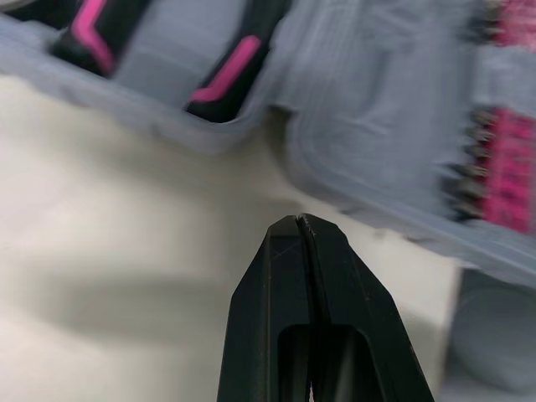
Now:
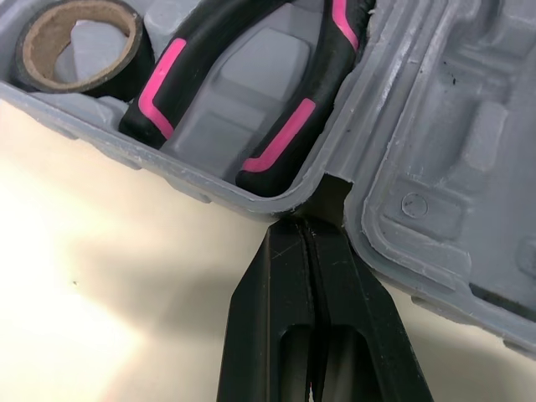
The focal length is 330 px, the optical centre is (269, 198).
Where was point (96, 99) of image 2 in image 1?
moved
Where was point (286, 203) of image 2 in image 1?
moved
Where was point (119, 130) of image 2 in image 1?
moved
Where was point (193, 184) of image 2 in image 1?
moved
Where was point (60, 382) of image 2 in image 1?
out of view
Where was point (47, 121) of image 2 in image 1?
out of view
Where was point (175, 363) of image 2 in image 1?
out of view
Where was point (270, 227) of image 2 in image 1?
on the gripper
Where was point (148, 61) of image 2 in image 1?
out of view
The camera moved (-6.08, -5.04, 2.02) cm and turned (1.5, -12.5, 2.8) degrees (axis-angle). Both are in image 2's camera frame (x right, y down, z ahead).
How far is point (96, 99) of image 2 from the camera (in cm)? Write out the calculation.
In image 1: it moved, so can't triangulate
Depth by eye: about 9.8 cm
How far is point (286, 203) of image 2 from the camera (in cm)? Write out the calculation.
In image 1: it moved, so can't triangulate
Depth by eye: about 8.0 cm
